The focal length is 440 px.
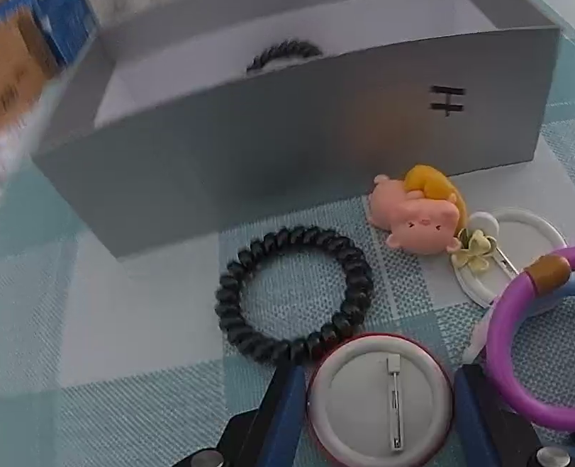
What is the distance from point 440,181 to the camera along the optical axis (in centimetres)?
13.0

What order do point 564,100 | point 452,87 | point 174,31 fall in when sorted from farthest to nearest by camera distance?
1. point 174,31
2. point 564,100
3. point 452,87

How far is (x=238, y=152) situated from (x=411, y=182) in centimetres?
5.6

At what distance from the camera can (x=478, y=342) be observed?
11.0cm

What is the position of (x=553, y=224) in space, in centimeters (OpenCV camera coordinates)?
(9.5, -0.5, 13.6)

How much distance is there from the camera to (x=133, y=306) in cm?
16.0

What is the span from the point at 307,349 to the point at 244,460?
53 millimetres

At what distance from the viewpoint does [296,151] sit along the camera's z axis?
5.65 inches

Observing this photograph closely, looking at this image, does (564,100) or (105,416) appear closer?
(105,416)

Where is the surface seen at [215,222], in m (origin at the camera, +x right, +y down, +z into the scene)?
(-0.028, -0.004, 0.167)

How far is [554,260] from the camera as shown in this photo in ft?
0.317

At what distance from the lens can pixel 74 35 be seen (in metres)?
1.106

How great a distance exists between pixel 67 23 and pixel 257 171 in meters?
1.283

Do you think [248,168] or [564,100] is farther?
[564,100]

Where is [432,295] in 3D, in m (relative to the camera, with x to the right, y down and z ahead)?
(0.046, 0.020, 0.134)

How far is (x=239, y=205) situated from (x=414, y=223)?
65 mm

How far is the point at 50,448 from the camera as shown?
13.3cm

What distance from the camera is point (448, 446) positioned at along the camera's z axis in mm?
105

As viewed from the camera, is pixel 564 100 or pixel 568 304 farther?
pixel 564 100

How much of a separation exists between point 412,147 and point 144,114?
0.090m

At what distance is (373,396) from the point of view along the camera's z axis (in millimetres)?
114

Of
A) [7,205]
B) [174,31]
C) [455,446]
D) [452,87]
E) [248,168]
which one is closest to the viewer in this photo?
[455,446]

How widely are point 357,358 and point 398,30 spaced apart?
0.166 m
